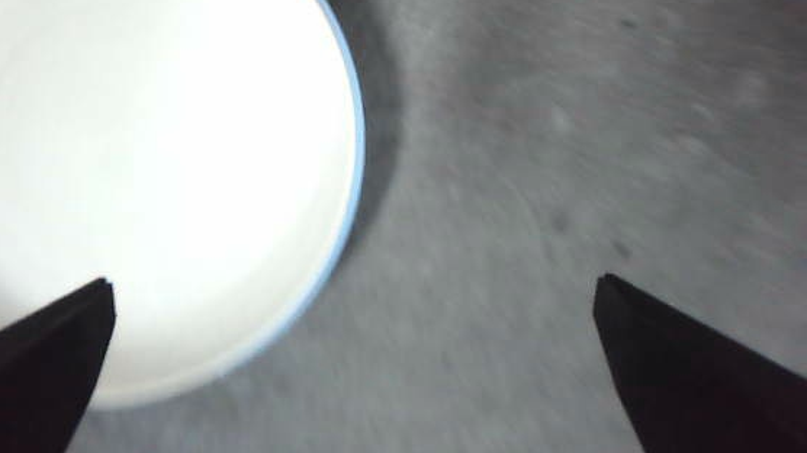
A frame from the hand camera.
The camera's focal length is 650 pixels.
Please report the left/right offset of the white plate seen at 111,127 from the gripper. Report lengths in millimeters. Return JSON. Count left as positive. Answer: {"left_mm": 101}
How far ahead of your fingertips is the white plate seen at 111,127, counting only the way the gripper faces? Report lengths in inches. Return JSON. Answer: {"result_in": 5.9}
